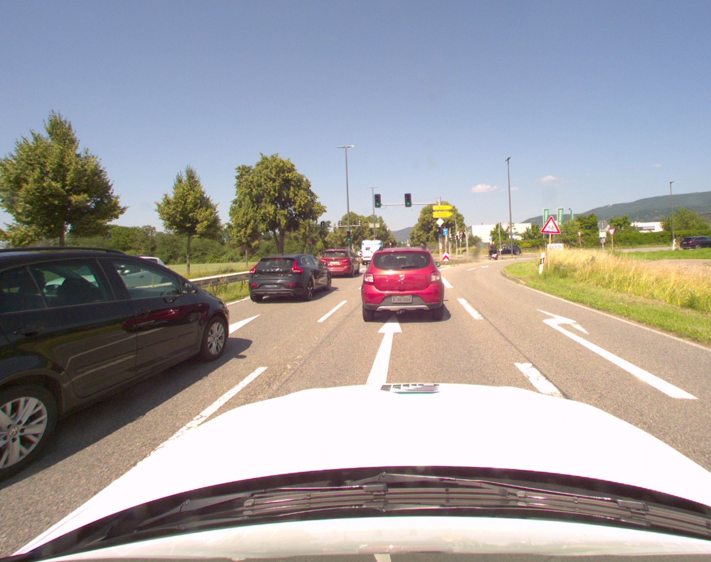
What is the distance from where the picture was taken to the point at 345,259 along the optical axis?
745 inches

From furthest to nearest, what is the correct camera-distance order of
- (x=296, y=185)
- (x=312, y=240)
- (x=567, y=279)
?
(x=312, y=240), (x=296, y=185), (x=567, y=279)

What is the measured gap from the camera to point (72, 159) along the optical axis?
23449 mm

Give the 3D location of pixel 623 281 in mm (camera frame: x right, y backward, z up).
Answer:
(8722, -10647, -71)

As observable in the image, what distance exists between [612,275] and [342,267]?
12.1 meters

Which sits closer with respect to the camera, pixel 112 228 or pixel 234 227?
pixel 112 228

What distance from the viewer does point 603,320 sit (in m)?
6.59

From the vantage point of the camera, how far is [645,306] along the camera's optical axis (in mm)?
7663

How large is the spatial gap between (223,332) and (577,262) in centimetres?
1549

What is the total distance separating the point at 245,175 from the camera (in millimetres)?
56481

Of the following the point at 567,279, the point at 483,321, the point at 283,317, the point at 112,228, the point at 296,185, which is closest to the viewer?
the point at 483,321

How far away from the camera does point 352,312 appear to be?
8.84 meters

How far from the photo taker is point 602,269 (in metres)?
12.0

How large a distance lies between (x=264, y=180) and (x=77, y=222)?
31727 millimetres

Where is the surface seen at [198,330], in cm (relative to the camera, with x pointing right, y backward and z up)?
(-200, -511, -61)

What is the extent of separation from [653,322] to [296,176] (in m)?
53.7

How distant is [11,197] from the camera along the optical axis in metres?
23.3

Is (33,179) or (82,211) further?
(82,211)

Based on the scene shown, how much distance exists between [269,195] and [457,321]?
171 ft

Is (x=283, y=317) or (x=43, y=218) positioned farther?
(x=43, y=218)

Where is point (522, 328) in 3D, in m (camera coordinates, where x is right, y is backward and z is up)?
(3.07, -6.35, -0.87)

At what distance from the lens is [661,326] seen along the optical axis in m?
5.85

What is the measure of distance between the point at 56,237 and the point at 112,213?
3058 millimetres
